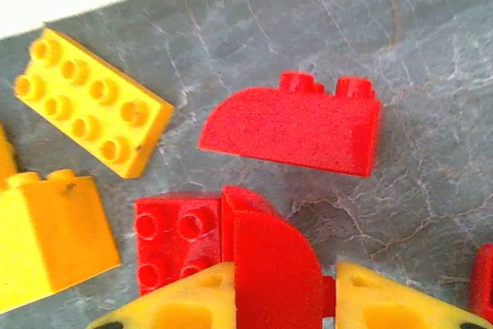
Q1. Can I get the width of the yellow brick near (x=107, y=112) (cm)? Leave out the unit.
A1. 3.1

